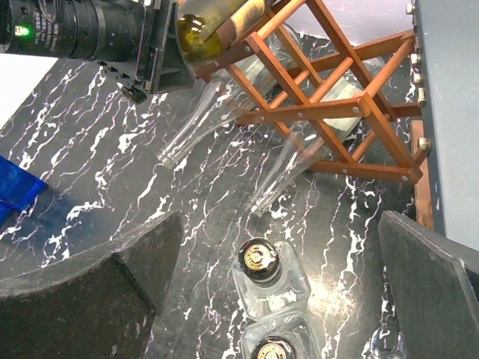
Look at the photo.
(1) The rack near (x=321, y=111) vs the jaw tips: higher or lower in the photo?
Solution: higher
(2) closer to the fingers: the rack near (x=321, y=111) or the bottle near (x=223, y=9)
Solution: rack
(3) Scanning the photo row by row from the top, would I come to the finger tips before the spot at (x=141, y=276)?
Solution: yes
